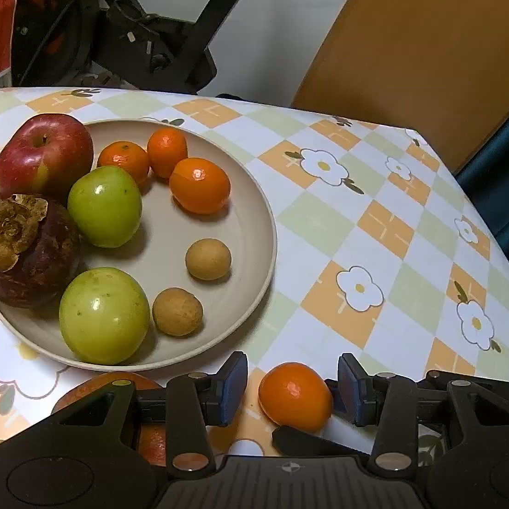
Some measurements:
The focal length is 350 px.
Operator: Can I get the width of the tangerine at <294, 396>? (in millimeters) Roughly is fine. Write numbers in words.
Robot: thirty-five millimetres
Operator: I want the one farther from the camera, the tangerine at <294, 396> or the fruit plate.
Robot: the fruit plate
